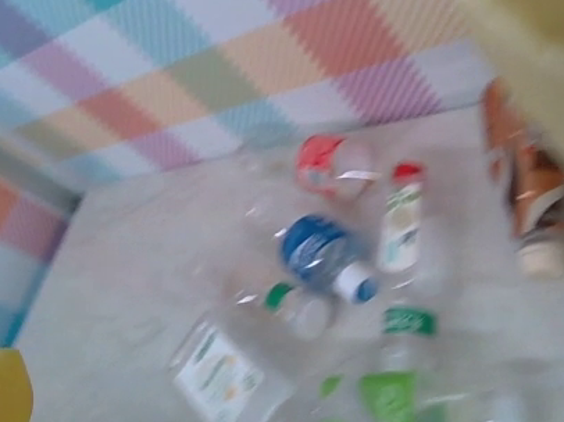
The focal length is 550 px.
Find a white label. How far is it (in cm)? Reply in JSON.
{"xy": [218, 381], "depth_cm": 47.2}
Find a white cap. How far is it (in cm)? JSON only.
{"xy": [545, 257], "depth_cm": 38.8}
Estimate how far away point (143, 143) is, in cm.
76.6
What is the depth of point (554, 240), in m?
0.392
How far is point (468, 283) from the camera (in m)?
0.442
